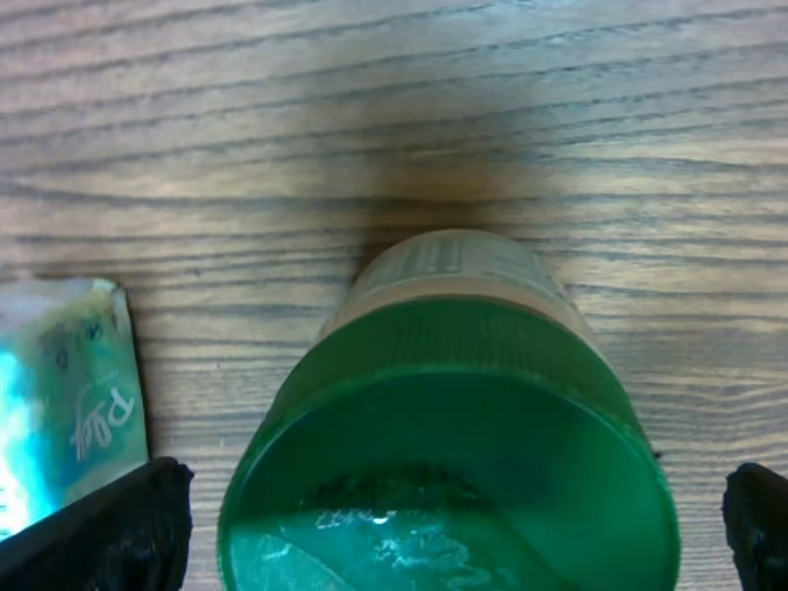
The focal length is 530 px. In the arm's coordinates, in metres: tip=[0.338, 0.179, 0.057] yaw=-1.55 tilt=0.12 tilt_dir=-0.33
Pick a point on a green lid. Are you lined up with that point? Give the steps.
Green lid: pixel (448, 470)
Where the gripper would land: (462, 345)
Error right in the image ≈ -0.004 m
Error up in the image ≈ 0.021 m (measured in the arm's xy plane; from this camera angle, the point appears below the landing spot)
Image right, in the arm's axes = (cos(yaw), sin(yaw)) = (cos(-1.55), sin(-1.55)) = (0.021, -1.000)
Image up, in the arm's axes = (-sin(yaw), cos(yaw)) = (1.000, 0.021)
Move = error right × image right + error up × image up = -0.004 × (0.021, -1.000) + 0.021 × (1.000, 0.021) = (0.021, 0.004) m
Goal = tip + move = (0.338, 0.179) + (0.021, 0.004) = (0.359, 0.183) m
Length of the move = √(0.021² + 0.004²) = 0.021 m
Lined up (within 0.02 m)? 0.021 ≥ 0.02, so no
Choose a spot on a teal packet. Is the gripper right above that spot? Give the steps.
Teal packet: pixel (46, 404)
Where the gripper would land: (462, 345)
Error right in the image ≈ -0.092 m
Error up in the image ≈ 0.004 m
Image right, in the arm's axes = (cos(yaw), sin(yaw)) = (cos(-1.55), sin(-1.55)) = (0.021, -1.000)
Image up, in the arm's axes = (-sin(yaw), cos(yaw)) = (1.000, 0.021)
Move = error right × image right + error up × image up = -0.092 × (0.021, -1.000) + 0.004 × (1.000, 0.021) = (0.002, 0.092) m
Goal = tip + move = (0.338, 0.179) + (0.002, 0.092) = (0.340, 0.271) m
Length of the move = √(0.002² + 0.092²) = 0.092 m
Lined up (within 0.02 m)? 0.092 ≥ 0.02, so no
